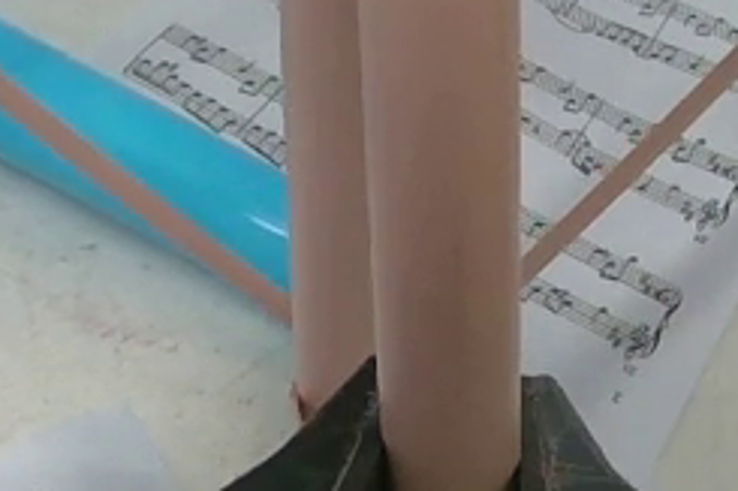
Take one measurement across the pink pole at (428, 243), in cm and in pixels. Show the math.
Actual span: about 1.2 cm
Edge pixels: (374, 244), (515, 242)
Span in pixels = sqrt((515 - 374)^2 + (244 - 242)^2) = 141 px
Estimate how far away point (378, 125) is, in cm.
9.9
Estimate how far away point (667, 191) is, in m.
0.364
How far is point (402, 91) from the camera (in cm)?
9.6
